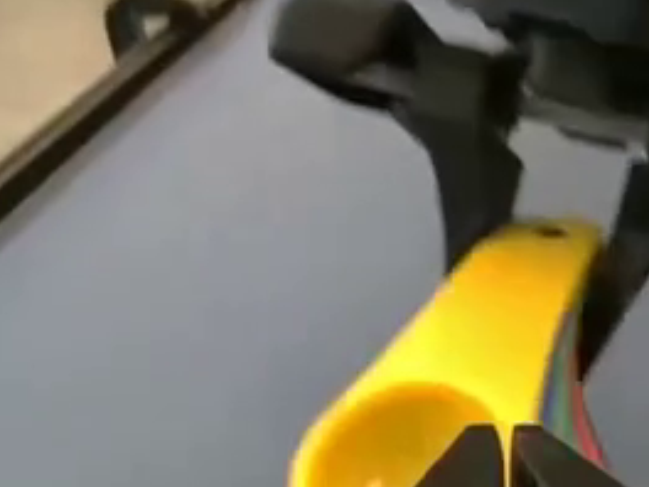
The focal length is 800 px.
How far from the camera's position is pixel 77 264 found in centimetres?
45.8

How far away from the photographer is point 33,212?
0.503m

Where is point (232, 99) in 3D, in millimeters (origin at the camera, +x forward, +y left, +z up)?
(577, 61, 98)

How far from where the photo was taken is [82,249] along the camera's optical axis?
1.532ft

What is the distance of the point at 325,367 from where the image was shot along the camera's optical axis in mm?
367

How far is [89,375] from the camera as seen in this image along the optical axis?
1.275ft

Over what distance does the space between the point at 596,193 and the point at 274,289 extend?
0.606ft

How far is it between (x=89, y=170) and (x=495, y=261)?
379 mm

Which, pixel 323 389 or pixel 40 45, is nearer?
pixel 323 389

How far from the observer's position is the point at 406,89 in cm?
23.5

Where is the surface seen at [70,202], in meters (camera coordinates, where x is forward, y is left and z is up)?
(0.507, 0.150, 0.023)

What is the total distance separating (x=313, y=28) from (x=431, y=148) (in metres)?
0.049

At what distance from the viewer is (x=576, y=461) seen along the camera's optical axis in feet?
0.283

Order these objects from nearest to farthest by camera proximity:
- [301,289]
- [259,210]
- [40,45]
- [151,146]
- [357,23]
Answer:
[357,23] → [301,289] → [259,210] → [151,146] → [40,45]

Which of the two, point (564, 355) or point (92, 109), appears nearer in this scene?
point (564, 355)

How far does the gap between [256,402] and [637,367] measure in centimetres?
17.0

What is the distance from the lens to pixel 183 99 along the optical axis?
1.925 ft
